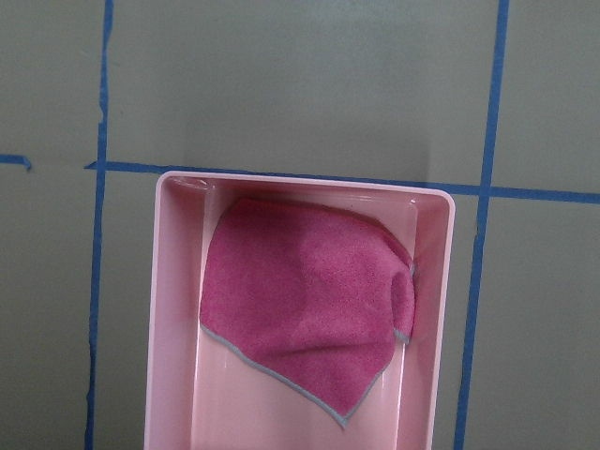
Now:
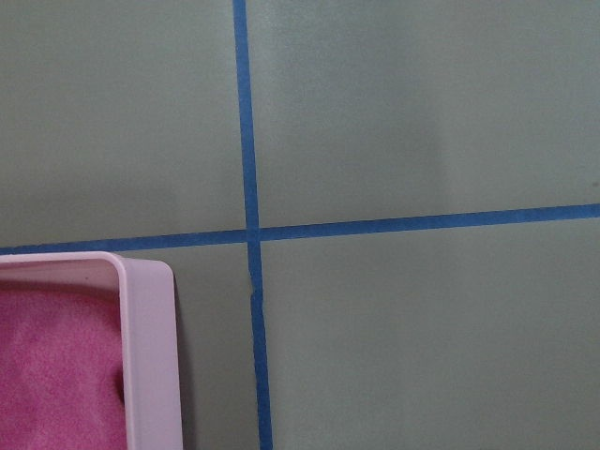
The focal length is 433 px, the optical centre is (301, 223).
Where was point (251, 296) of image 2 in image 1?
[476, 237]
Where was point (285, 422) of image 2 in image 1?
[487, 331]
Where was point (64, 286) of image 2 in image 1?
[331, 209]
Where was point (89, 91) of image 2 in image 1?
[370, 60]
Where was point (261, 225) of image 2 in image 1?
[492, 184]
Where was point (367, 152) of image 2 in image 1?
[587, 138]
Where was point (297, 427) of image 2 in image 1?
[496, 336]
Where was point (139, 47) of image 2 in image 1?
[415, 29]
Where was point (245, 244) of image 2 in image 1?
[477, 197]
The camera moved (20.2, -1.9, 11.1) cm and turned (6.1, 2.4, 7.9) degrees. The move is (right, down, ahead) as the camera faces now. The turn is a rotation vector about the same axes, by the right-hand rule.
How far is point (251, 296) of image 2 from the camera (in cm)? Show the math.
Match in image 1: (476, 237)
Lens distortion: small
Without the rotation = (476, 237) rotated by (-6.1, -2.4, -7.9) degrees = (460, 260)
Disparity in x = 460 - 251 = 209 px
Pixels from centre = 460 - 301 = 159 px
Depth = (focal length * move right - pixels from centre * move ahead) / disparity = (433 * 20.2 - 159 * 11.1) / 209 = (8746.6 - 1764.9) / 209 = 6981.7 / 209 = 33.4 cm
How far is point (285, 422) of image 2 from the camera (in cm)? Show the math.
Match in image 1: (487, 331)
Lens distortion: small
Without the rotation = (487, 331) rotated by (-6.1, -2.4, -7.9) degrees = (487, 353)
Disparity in x = 487 - 285 = 202 px
Pixels from centre = 487 - 301 = 186 px
Depth = (focal length * move right - pixels from centre * move ahead) / disparity = (433 * 20.2 - 186 * 11.1) / 202 = (8746.6 - 2064.6) / 202 = 6682 / 202 = 33.1 cm
